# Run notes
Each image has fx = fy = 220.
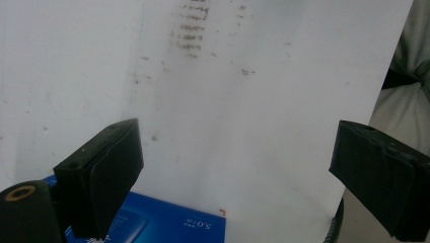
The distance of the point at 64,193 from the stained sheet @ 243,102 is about 23.3 cm.
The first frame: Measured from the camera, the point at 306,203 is 29.1 cm away.
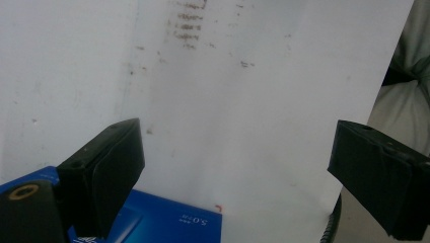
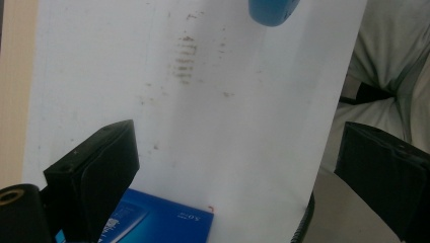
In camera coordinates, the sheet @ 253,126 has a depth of 34.1 cm.
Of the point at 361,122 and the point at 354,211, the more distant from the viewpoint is the point at 354,211.
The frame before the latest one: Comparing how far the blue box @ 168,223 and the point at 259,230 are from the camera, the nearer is the blue box @ 168,223.
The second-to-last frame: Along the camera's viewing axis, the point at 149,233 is 23.4 cm out.
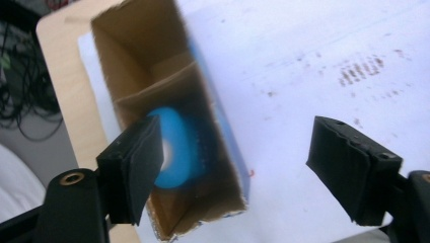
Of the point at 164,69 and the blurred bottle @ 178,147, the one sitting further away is the point at 164,69.
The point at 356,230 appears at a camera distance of 34.2 cm.
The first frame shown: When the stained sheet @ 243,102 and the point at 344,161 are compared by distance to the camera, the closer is the point at 344,161.
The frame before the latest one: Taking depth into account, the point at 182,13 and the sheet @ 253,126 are 20.7 cm apart.
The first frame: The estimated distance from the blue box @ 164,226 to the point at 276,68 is 23.2 cm.
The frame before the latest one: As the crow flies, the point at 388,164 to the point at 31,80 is 50.0 cm.
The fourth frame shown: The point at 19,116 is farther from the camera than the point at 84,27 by 77.2 cm.
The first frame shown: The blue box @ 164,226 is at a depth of 25.9 cm.
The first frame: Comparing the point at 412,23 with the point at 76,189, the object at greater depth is the point at 412,23.
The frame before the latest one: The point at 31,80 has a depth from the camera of 38.3 cm.
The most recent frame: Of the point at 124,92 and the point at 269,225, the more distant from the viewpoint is the point at 269,225.
